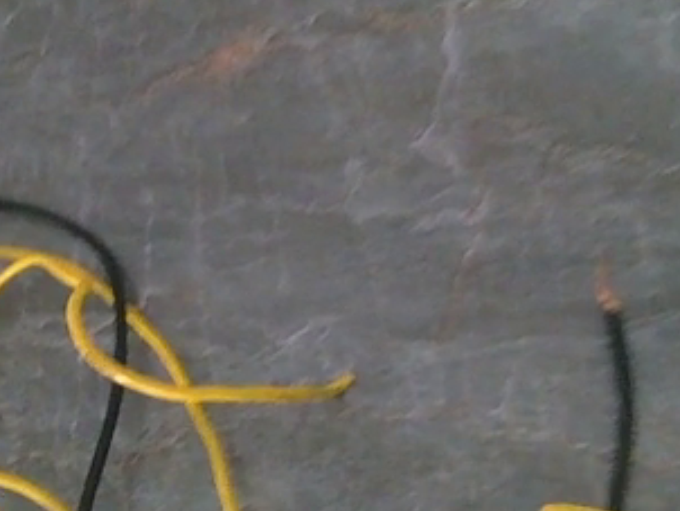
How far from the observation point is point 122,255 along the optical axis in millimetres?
236

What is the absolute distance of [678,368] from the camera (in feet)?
0.656

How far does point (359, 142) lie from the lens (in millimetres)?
233

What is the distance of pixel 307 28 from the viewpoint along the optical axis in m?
0.247

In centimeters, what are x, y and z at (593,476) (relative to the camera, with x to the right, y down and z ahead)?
(5.4, 4.7, 19.6)

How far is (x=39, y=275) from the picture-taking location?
0.787 feet

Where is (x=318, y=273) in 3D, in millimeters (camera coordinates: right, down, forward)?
(-6, 4, 224)

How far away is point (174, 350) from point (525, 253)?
9.1 cm

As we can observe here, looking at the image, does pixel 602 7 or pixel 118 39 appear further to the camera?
pixel 118 39

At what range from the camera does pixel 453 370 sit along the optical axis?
209 mm

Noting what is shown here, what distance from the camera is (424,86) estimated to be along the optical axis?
0.768 ft

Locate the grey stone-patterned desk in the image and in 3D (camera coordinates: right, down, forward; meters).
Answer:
(482, 133), at (0.036, -0.031, 0.227)

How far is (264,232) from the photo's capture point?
230 millimetres

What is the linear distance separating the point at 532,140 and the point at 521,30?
3.2cm

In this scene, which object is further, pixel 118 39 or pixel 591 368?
pixel 118 39

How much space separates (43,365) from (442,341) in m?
0.105

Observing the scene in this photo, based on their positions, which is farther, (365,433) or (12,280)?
(12,280)

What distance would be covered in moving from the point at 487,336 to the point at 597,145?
5.5 cm
